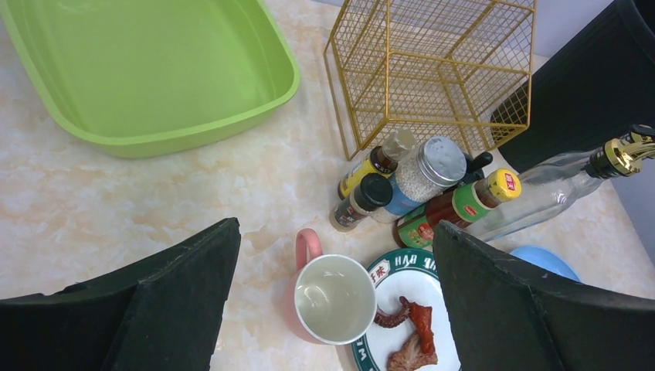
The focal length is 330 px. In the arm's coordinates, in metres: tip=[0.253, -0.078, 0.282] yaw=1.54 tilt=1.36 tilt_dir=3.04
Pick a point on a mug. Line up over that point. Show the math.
Mug: pixel (328, 301)
Going straight down, the gripper lands at: (251, 307)
Gap right in the picture: about 0.085 m
Gap up in the picture: about 0.008 m
Picture right, in the arm's axes = (cos(yaw), sin(yaw)) = (cos(1.54), sin(1.54)) = (0.031, 1.000)
Picture up, in the arm's axes = (-sin(yaw), cos(yaw)) = (-1.000, 0.031)
Move = gap right * picture right + gap up * picture up = 0.085 * (0.031, 1.000) + 0.008 * (-1.000, 0.031) = (-0.005, 0.085) m
New position = tip + move = (0.253, -0.078) + (-0.005, 0.085) = (0.248, 0.007) m
Distance to move = sqrt((-0.005)^2 + 0.085^2) = 0.085 m
Lined up already (within 0.02 m)? 0.085 >= 0.02, so no
